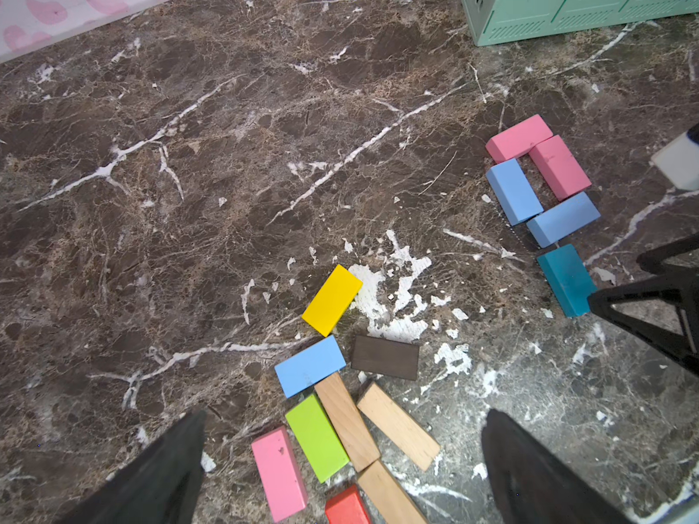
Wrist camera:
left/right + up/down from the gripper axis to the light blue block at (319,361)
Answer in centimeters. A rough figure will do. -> 2 to the left, 11 down
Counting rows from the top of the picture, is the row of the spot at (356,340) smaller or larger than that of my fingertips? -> smaller
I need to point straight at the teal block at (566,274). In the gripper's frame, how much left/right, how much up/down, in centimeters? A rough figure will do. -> 21 to the right, 5 down
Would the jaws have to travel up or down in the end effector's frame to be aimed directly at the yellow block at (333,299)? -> down
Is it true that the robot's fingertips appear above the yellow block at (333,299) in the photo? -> no
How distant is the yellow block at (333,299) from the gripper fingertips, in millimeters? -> 185
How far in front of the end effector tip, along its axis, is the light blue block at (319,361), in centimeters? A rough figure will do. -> 14
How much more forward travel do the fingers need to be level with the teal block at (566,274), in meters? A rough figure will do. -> 0.18
